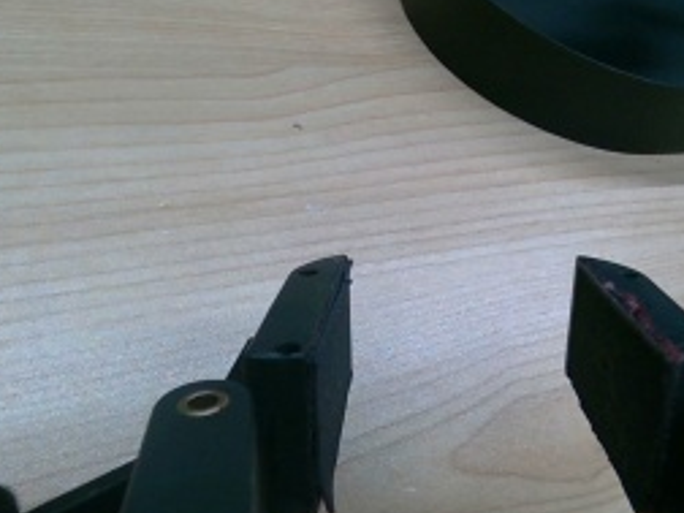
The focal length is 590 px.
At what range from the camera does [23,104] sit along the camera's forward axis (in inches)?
6.52

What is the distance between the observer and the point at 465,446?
13.1cm

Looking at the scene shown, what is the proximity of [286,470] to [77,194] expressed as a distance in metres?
0.105

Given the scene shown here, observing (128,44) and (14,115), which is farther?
(128,44)

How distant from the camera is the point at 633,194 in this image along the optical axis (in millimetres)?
187

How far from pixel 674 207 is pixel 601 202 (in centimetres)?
2.8

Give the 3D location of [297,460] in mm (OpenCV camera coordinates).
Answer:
(-6, 26, 76)

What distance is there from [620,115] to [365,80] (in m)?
0.084

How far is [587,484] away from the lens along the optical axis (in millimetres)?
130

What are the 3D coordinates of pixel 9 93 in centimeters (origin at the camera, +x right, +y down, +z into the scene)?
(-8.8, -4.3, 16.7)

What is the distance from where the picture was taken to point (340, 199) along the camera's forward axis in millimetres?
166

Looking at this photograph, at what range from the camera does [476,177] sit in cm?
17.9

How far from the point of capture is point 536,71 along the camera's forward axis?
0.183 meters

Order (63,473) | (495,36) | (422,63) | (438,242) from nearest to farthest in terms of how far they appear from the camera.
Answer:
1. (63,473)
2. (438,242)
3. (495,36)
4. (422,63)

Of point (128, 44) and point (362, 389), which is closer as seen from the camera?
point (362, 389)

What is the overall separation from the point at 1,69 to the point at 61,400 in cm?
9.9

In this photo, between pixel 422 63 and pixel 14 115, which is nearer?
pixel 14 115

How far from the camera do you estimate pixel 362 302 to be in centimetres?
14.8

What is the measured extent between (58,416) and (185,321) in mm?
31

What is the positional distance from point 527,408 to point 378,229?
0.061 m

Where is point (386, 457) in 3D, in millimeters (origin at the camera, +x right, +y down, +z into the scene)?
(10, 44, 127)

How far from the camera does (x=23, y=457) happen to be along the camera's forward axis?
118 millimetres

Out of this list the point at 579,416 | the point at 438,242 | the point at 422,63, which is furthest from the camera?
the point at 422,63
